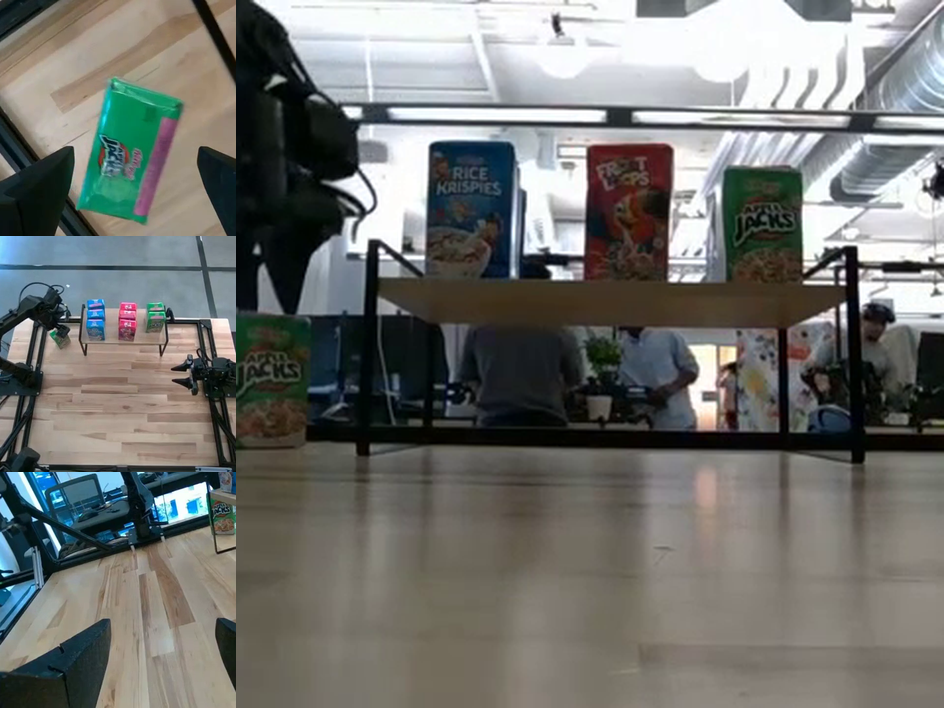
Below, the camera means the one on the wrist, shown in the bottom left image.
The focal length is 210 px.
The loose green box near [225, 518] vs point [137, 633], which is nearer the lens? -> Point [137, 633], I think.
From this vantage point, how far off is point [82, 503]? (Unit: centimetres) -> Around 179.0 centimetres.
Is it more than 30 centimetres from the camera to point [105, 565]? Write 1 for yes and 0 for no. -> 1
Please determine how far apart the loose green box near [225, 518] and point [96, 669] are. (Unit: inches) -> My estimate is 23.6 inches.
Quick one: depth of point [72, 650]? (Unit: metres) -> About 0.073 metres from the camera.
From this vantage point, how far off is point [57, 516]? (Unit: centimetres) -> Around 184.1 centimetres.
